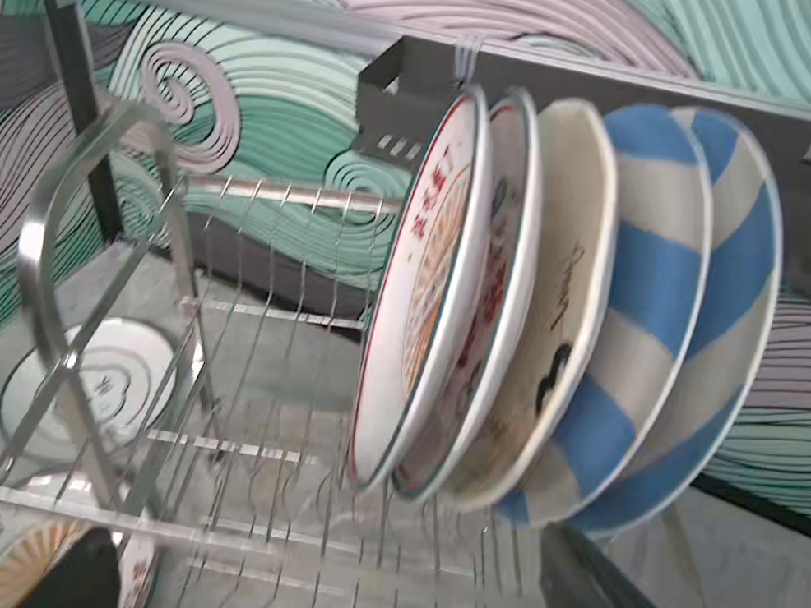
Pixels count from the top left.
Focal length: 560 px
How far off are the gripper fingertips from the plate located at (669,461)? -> approx. 0.168 m
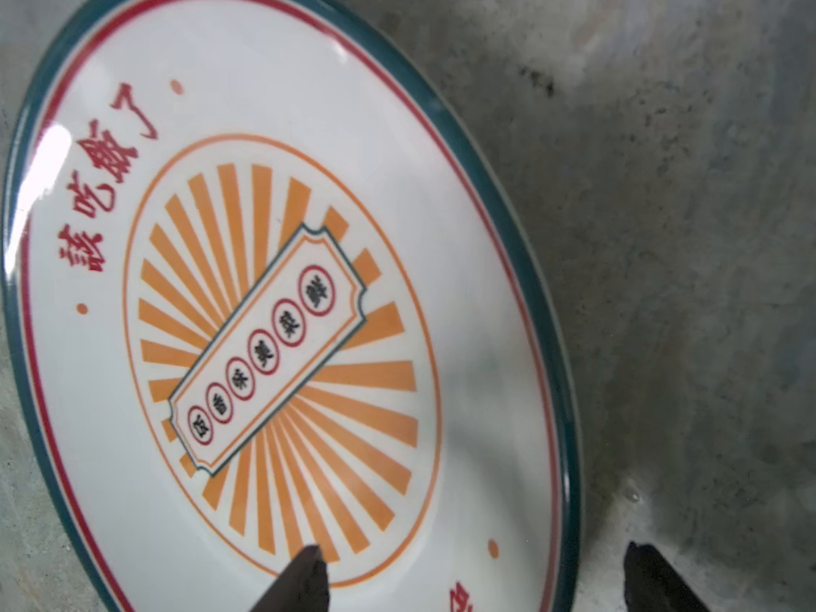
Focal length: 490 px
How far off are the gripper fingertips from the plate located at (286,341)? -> approx. 0.077 m
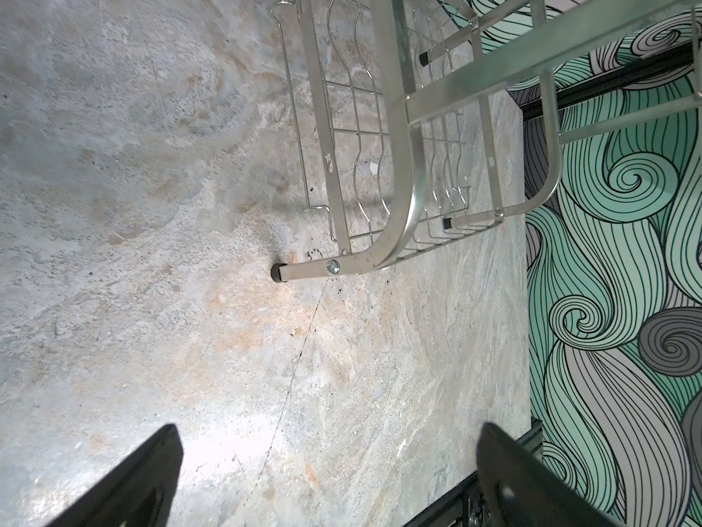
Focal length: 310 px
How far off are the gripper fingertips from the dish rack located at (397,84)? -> approx. 0.142 m
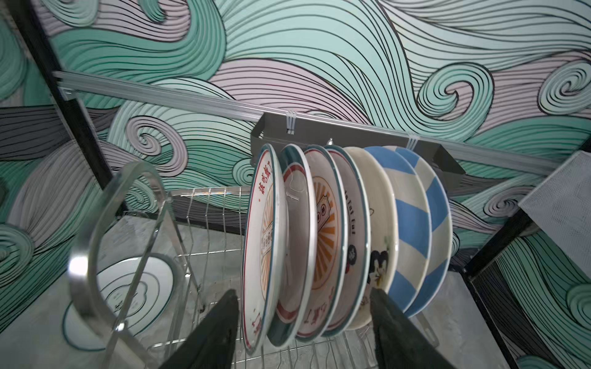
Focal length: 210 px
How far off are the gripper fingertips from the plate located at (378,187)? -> approx. 0.130 m
